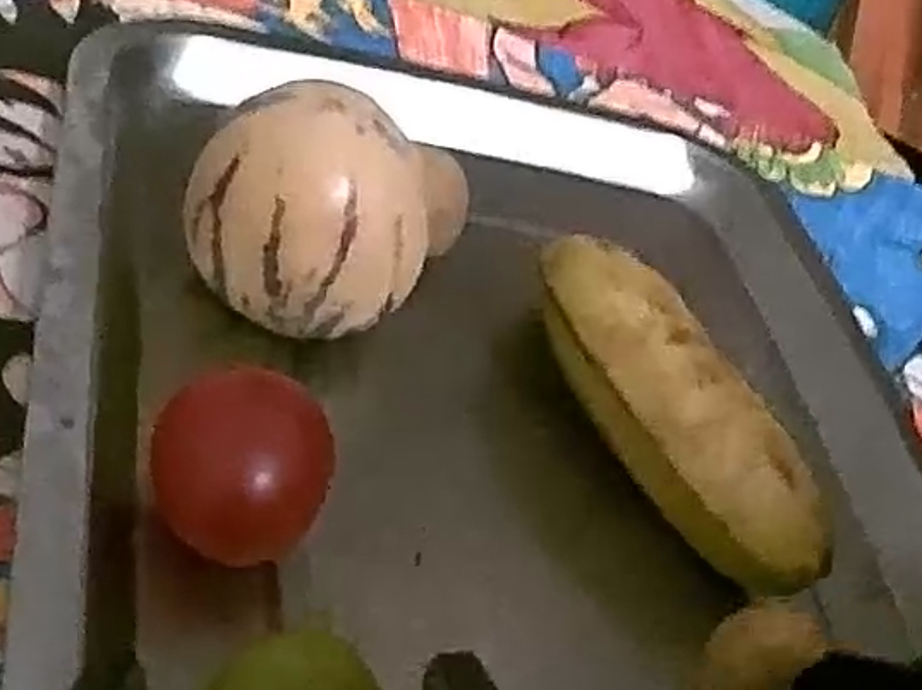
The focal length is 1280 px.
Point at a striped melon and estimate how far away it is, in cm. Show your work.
Location: (309, 211)
Endpoints: (211, 136), (411, 289)
Size in pixels = √((411 − 211)² + (289 − 136)²) = 252 px
Real size ≈ 4.9 cm
Distance = focal length × real size / size in pixels = 1280 × 4.9 / 252 = 24.9 cm
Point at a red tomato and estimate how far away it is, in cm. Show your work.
Location: (241, 466)
Endpoints: (242, 364), (242, 568)
Size in pixels = 568 − 364 = 204 px
Real size ≈ 3.3 cm
Distance = focal length × real size / size in pixels = 1280 × 3.3 / 204 = 20.7 cm
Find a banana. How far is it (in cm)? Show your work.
Location: (679, 409)
Endpoints: (620, 463), (739, 368)
Size in pixels = √((739 − 620)² + (463 − 368)²) = 152 px
Real size ≈ 3.0 cm
Distance = focal length × real size / size in pixels = 1280 × 3.0 / 152 = 25.3 cm
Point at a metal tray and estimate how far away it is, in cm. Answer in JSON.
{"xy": [447, 560], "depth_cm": 22.5}
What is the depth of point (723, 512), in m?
0.23
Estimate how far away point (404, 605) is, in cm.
21.3
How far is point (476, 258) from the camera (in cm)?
30.0
